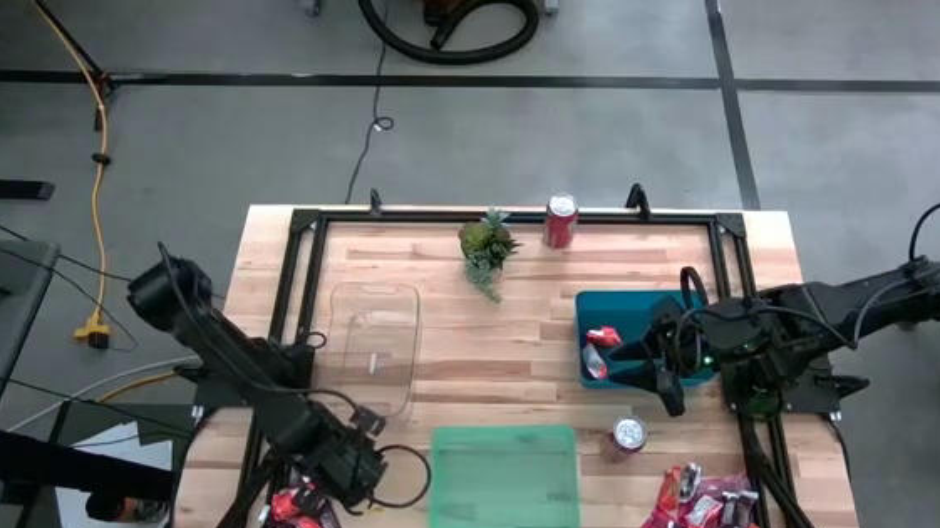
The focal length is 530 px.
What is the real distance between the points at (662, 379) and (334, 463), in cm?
44.8
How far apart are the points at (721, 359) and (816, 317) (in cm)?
12.1
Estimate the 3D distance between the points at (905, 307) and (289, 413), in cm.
86.3
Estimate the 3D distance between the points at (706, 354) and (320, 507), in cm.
60.8
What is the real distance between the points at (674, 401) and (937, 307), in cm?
38.4
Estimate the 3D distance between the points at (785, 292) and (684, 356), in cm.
14.4
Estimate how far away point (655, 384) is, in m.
0.66
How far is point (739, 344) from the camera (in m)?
0.60
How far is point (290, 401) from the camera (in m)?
0.69
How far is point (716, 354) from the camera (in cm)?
68.5
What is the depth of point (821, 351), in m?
0.85
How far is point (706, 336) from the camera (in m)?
0.69
